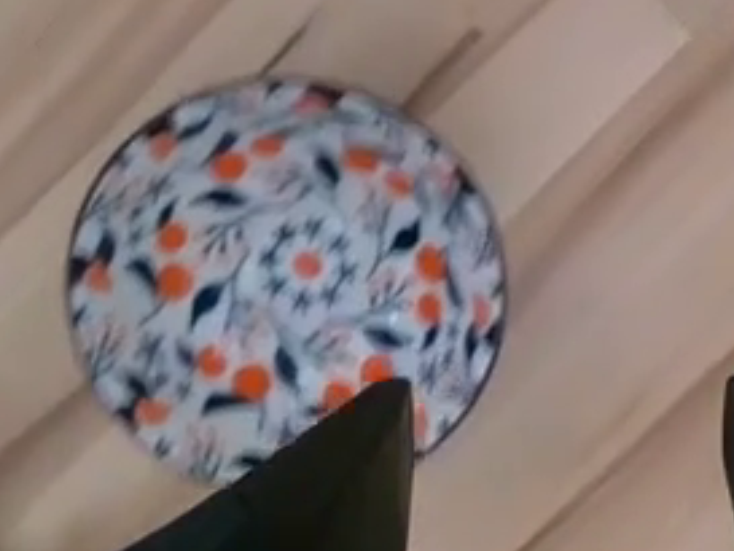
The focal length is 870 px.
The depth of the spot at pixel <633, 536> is 32 centimeters.
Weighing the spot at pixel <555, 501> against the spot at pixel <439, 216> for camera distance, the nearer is the spot at pixel <439, 216>.
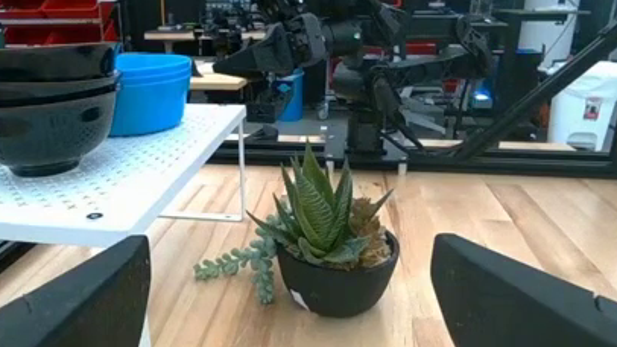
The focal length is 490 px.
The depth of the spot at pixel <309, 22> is 59 centimeters.
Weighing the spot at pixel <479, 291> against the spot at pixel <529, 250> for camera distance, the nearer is the spot at pixel <479, 291>.
